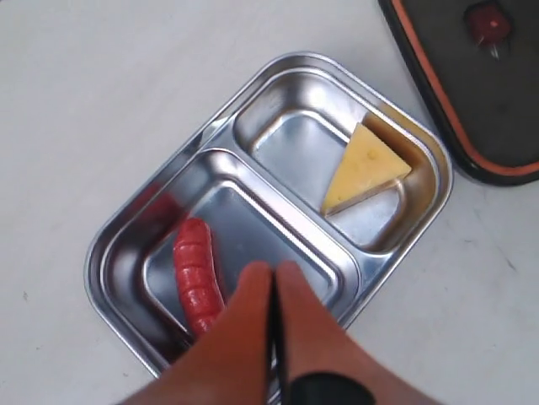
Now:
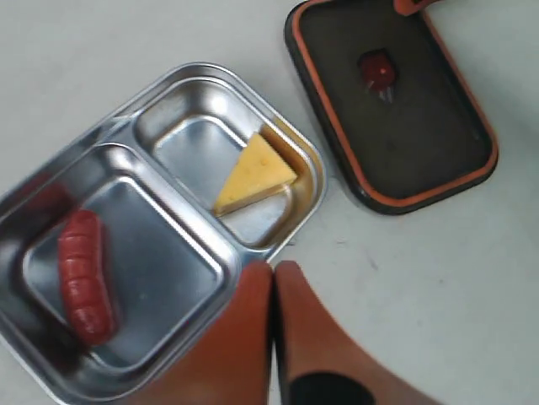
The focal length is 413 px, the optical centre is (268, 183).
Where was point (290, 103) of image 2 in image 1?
[395, 86]
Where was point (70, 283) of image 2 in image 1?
[188, 293]
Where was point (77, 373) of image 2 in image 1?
hidden
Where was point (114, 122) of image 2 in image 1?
[214, 127]
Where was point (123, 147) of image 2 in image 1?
[224, 151]
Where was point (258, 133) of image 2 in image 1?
[362, 124]
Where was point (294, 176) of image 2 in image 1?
[408, 169]
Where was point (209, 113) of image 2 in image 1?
[305, 107]
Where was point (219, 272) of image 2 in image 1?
[333, 278]
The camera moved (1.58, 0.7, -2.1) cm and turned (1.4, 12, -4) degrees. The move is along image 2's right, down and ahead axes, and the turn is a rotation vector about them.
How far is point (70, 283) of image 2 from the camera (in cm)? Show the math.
Same point in image 1: (188, 293)
Lens distortion: small
Corrected for the turn = (188, 293) rotated by (-1.4, -12, 4) degrees = (83, 302)
Shift in y = 302 − 283 = 19 px
Pixels from centre = 302 − 183 = 119 px
Depth = (focal length × move down − pixels from centre × move ahead) ÷ shift = (413 × 0.7 − 119 × (-2.1)) ÷ 19 = (289.1 − (-249.9)) ÷ 19 = 539 ÷ 19 = 28.4 cm
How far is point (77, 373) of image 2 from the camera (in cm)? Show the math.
Same point in image 1: hidden, so can't triangulate
Depth ≈ 26.8 cm
